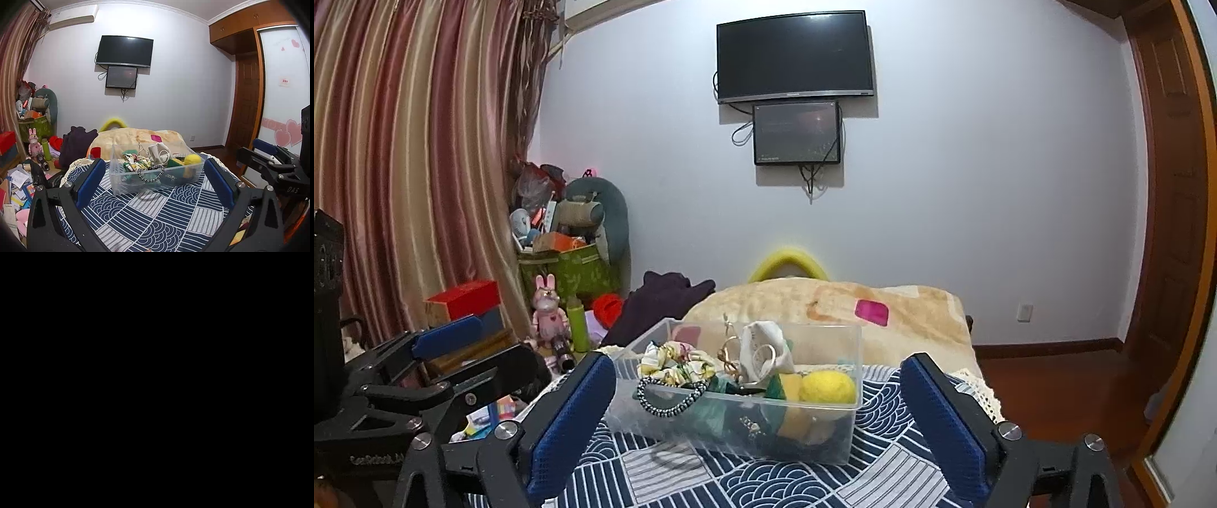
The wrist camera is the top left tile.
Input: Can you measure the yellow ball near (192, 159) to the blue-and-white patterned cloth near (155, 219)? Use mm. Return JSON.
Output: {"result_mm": 185}
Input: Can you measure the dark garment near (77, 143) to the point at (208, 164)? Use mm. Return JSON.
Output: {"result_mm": 798}
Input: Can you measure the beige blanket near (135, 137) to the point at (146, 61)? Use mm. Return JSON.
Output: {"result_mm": 1111}
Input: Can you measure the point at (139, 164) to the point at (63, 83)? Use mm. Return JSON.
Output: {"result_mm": 1681}
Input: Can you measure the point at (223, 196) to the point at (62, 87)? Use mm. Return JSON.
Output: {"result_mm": 1871}
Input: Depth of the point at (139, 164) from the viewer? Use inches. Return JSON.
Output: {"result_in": 11.7}
